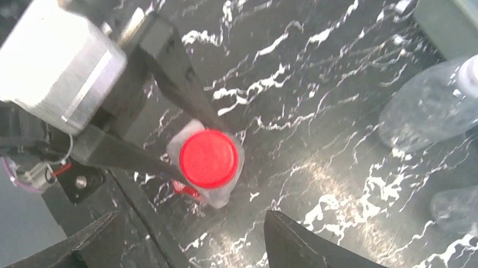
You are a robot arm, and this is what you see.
<question>If the arm adds an item to the left end of the row formed by the red cap at [208, 152] and the plain bottle at [454, 94], which one does it go next to, the red cap at [208, 152] or the plain bottle at [454, 94]?</question>
<answer>the red cap</answer>
<question>Moving at the same steady speed straight from the camera, which could the gripper reach first, the red cap at [208, 152] or the plain bottle at [454, 94]?</question>
<answer>the red cap</answer>
<question>Seen from the camera, does reaching the plain bottle at [454, 94] from its right put the hand between the red cap at [208, 152] and the plain bottle at [454, 94]?</question>
<answer>no</answer>
<question>A rangefinder aimed at the red cap at [208, 152] accidentally measured the plain bottle at [454, 94] instead. Is the resulting reading for the red cap at [208, 152] too low or too high?</question>
<answer>too high</answer>
